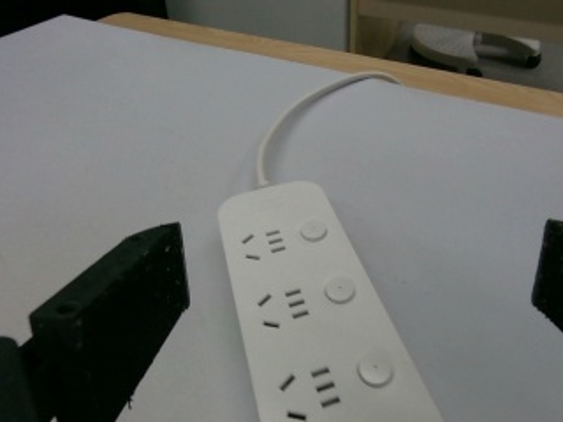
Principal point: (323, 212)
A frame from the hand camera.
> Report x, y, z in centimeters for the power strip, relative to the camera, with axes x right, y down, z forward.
(0.5, 6.7, 15.7)
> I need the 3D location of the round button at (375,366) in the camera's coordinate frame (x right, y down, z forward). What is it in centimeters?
(2.1, 6.4, 15.7)
